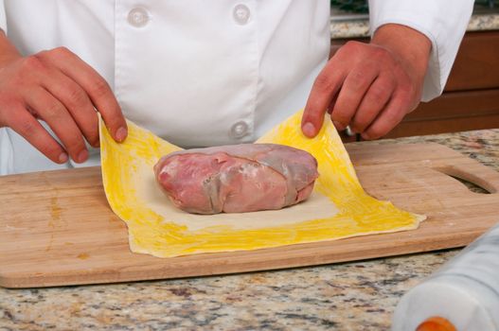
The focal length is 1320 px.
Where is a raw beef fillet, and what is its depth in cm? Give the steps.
Location: (238, 178)
Endpoints: (158, 180), (317, 174)
Apparent size = sqrt((317 - 158)^2 + (180 - 174)^2) = 159 px
Real size: about 14.5 cm
Distance = focal length * real size / apparent size = 1320 * 14.5 / 159 = 120.4 cm
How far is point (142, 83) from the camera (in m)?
1.322
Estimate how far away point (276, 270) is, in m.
1.059
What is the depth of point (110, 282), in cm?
103.9
